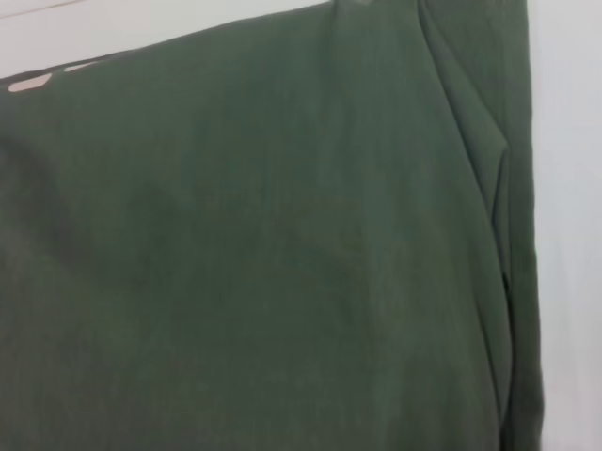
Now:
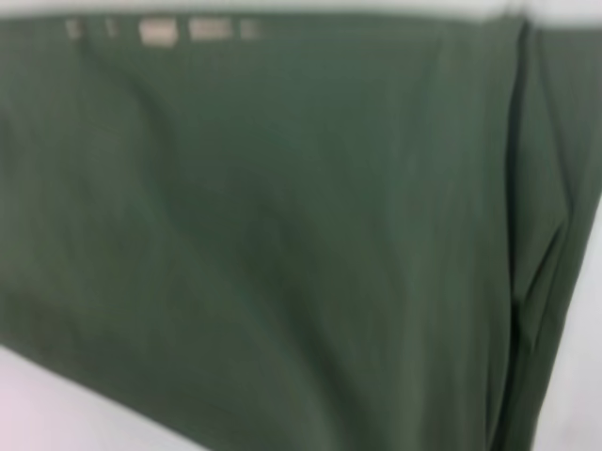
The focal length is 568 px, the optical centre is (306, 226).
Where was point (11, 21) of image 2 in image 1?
out of view
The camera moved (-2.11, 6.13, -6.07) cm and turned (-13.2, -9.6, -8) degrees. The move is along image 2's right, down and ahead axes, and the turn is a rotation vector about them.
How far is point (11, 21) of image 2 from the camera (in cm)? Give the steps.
In image 1: out of view, so can't triangulate
Depth ≈ 46.1 cm
